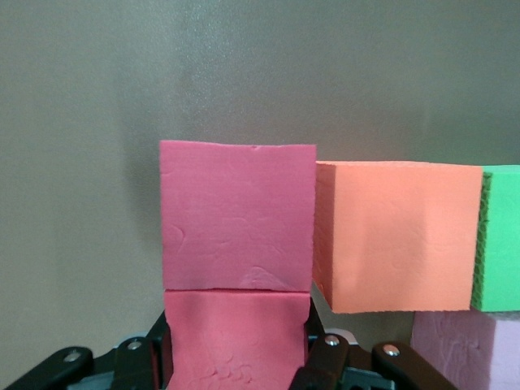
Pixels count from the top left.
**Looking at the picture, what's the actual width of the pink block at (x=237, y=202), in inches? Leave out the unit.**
2.2

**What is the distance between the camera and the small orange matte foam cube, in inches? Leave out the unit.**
4.6

